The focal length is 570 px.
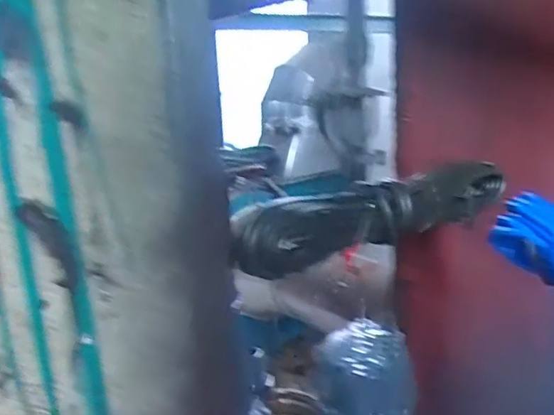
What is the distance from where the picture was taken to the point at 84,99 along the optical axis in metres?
0.377

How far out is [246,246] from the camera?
53.5 centimetres

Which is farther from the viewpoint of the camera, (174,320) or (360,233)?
(360,233)

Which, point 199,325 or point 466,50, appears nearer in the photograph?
point 199,325

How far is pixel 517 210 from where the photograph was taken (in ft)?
1.774

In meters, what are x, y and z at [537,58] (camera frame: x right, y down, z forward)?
(0.563, -0.322, 1.229)

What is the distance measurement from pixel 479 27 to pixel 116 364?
110.3 centimetres

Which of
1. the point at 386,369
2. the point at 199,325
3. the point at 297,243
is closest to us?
the point at 199,325

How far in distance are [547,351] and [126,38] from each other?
1139 millimetres

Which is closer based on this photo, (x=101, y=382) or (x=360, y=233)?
(x=101, y=382)

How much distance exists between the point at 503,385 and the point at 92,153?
1099 millimetres

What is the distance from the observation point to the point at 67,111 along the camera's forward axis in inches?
14.65

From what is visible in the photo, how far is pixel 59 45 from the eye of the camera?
1.192 ft

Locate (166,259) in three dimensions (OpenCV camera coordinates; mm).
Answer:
(-85, 40, 438)

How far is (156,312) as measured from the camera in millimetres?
436

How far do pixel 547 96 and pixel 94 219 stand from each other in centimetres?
113.0

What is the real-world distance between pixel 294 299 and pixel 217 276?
7.141 ft

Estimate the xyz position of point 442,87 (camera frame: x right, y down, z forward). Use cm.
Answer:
(34.6, -25.1, 118.5)

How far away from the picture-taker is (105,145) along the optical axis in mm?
390

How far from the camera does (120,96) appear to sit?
391 millimetres

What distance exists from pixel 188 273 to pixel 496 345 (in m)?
0.939

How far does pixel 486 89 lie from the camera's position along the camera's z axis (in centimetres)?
124.0

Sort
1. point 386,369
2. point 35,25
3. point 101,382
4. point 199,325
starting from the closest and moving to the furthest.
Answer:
1. point 35,25
2. point 101,382
3. point 199,325
4. point 386,369
